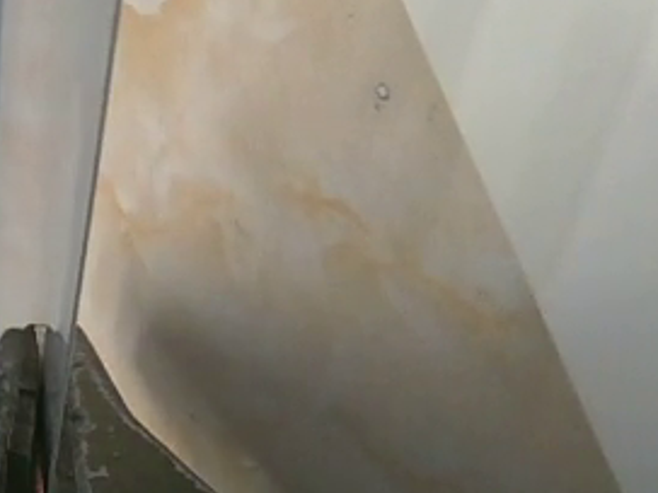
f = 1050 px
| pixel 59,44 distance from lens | 14.5 cm |
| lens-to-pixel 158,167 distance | 13.2 cm |
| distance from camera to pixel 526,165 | 8.8 cm |
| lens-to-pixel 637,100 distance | 7.9 cm |
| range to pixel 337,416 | 11.4 cm |
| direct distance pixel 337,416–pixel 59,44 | 6.8 cm |
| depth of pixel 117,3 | 12.9 cm |
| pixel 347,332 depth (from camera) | 11.0 cm |
